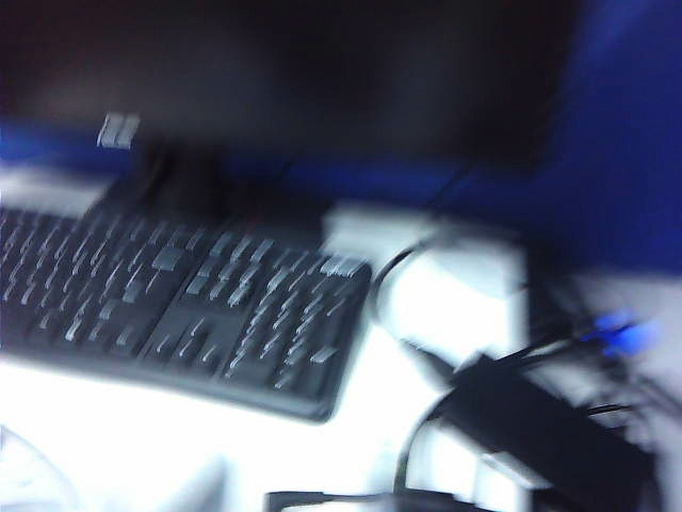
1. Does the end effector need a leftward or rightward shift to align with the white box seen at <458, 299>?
Right
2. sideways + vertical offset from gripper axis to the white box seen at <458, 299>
4.1 inches right / 7.1 inches down
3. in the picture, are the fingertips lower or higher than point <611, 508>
Higher
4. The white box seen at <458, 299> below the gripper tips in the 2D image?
No
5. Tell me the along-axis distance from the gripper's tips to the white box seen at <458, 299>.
11.5 inches
